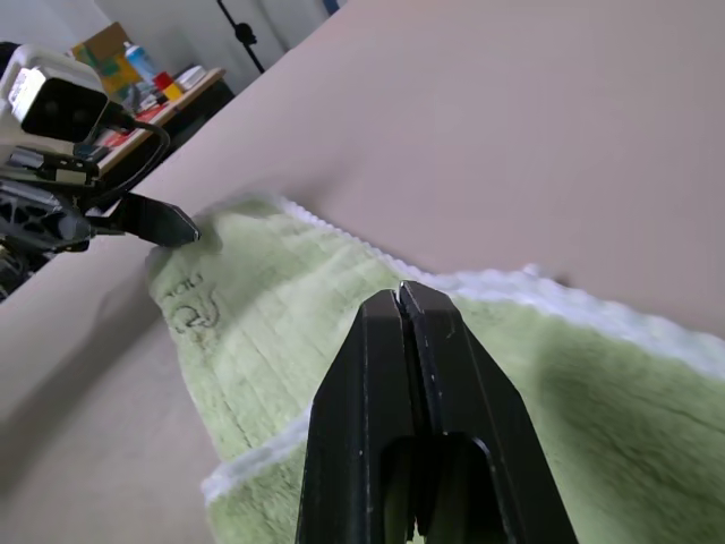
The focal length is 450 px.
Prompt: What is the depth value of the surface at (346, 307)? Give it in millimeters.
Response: 200 mm

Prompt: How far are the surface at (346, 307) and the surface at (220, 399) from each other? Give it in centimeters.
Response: 7.4 cm

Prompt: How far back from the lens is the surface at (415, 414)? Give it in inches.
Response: 2.5 in

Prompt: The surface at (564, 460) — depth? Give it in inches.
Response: 3.9 in

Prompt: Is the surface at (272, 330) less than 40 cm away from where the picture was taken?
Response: yes

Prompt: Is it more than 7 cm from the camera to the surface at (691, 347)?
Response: yes

